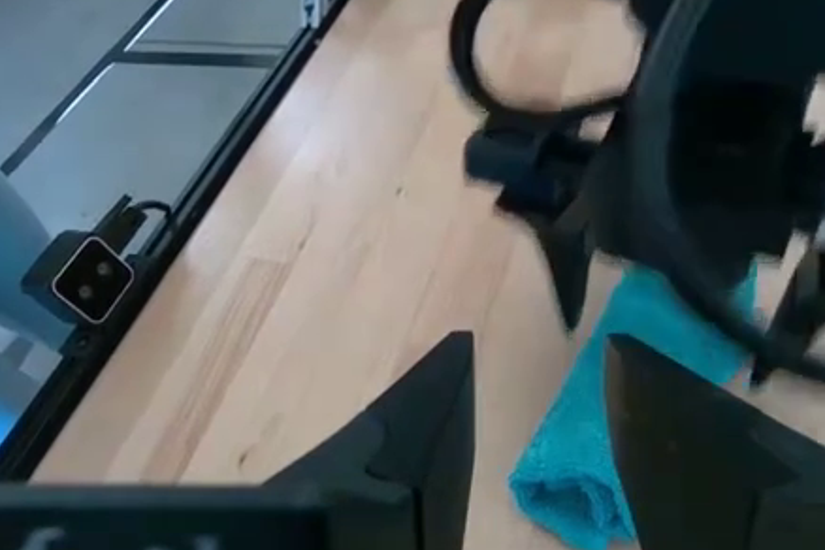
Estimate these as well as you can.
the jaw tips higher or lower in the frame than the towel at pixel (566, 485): higher
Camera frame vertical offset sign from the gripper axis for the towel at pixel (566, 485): down
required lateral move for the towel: right
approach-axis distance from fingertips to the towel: 5.3 in
